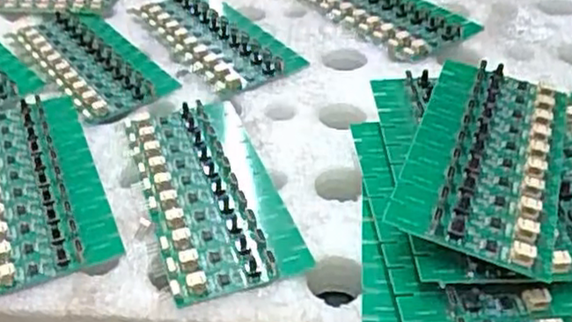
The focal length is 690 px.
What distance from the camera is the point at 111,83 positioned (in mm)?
420

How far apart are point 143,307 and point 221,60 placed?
194 mm

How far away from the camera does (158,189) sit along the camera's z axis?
0.34 m

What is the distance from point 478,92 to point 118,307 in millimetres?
198

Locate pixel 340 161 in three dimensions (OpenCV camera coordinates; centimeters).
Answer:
(2.8, 0.0, 36.0)

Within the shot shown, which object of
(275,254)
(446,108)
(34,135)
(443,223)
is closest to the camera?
(443,223)

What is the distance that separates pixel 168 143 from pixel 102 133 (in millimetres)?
41

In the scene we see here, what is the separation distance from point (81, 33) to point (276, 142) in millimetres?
183

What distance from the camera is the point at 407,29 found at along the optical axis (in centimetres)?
45.7

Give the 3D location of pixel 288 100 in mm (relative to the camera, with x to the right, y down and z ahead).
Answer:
(1, -35, 406)

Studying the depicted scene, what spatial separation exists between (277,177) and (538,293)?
13.6 cm

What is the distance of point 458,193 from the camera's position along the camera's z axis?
28.5cm

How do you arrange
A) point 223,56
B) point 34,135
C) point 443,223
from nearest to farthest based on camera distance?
point 443,223
point 34,135
point 223,56

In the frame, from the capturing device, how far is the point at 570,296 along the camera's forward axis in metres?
0.27

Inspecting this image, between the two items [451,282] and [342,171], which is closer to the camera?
[451,282]

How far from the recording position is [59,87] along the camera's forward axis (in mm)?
420

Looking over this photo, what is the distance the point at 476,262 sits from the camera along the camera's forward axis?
0.27 m

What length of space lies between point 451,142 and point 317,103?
109mm

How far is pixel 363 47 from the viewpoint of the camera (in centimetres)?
45.1

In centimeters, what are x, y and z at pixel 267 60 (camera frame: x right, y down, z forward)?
(-1.2, -6.2, 42.9)

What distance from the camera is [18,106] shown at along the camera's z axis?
39.6 cm

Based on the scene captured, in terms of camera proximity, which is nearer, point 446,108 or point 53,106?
point 446,108

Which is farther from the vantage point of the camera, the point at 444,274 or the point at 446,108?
the point at 446,108
